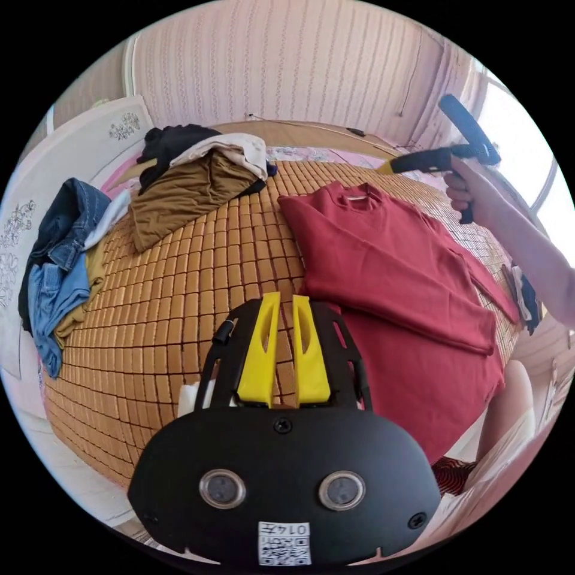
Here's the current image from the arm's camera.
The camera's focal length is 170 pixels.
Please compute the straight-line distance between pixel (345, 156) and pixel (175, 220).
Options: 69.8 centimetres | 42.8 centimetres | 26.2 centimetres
69.8 centimetres
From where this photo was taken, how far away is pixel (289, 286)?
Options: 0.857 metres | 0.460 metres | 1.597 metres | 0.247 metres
0.247 metres
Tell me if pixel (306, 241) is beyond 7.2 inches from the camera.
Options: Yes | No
Yes
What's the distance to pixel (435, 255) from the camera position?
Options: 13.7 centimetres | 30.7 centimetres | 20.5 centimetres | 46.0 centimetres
30.7 centimetres
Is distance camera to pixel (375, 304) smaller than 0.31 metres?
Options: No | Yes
Yes
